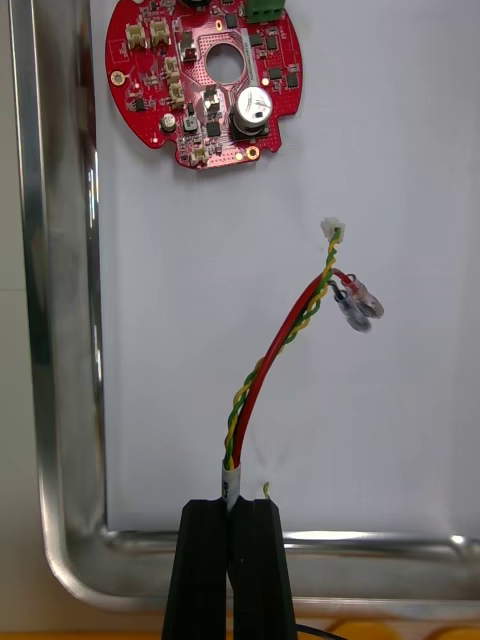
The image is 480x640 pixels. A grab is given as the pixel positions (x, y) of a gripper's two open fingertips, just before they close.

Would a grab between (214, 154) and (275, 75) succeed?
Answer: Yes

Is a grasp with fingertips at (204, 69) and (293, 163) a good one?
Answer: Yes

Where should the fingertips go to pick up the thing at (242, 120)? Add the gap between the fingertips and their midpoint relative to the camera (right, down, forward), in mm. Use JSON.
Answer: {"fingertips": [[211, 96], [285, 139]], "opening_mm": 39, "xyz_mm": [8, -93, 180]}

